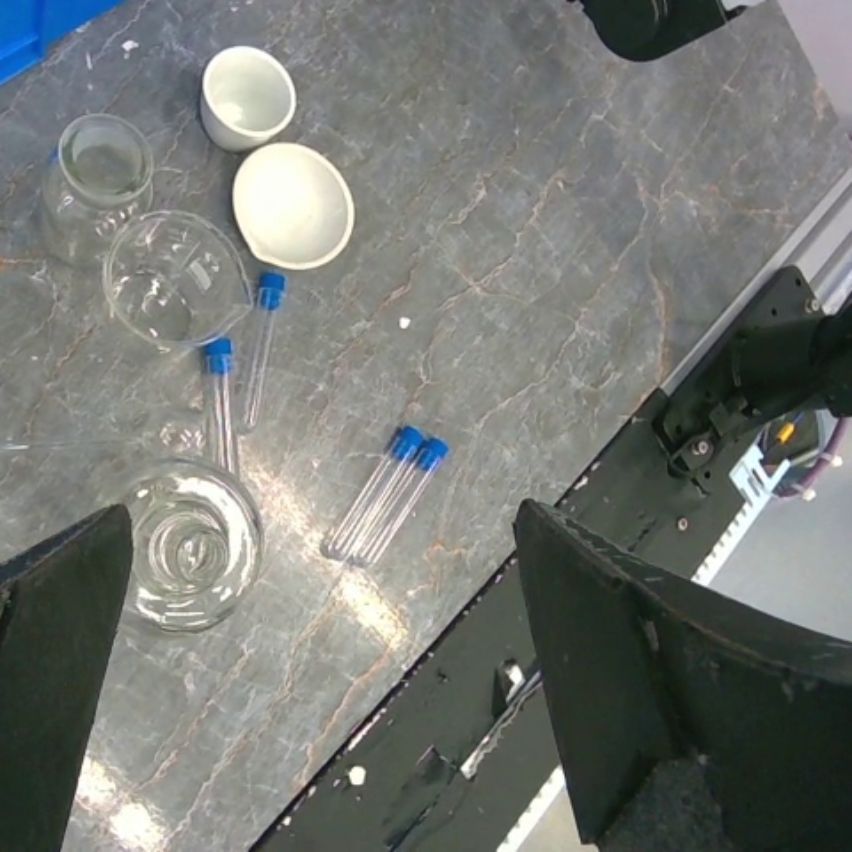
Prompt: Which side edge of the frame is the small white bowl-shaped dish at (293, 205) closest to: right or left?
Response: left

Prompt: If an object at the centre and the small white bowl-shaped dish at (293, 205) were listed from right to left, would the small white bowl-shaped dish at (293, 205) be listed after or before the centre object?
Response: after

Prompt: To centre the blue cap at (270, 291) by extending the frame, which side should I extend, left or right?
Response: left

